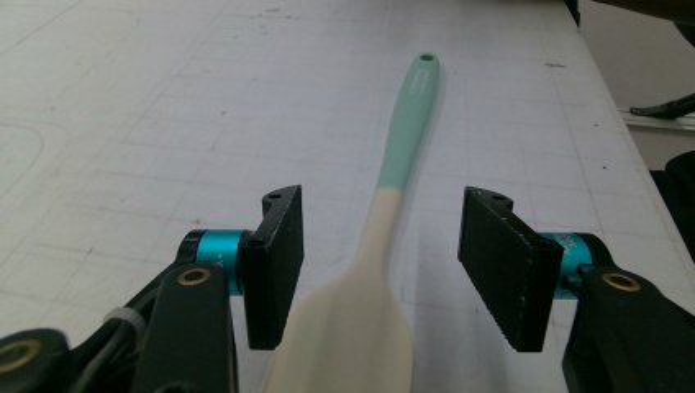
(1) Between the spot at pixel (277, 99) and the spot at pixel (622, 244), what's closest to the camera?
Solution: spot at pixel (622, 244)
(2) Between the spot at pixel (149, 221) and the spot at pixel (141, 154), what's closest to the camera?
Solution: spot at pixel (149, 221)
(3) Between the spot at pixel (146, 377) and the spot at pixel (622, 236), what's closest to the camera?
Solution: spot at pixel (146, 377)
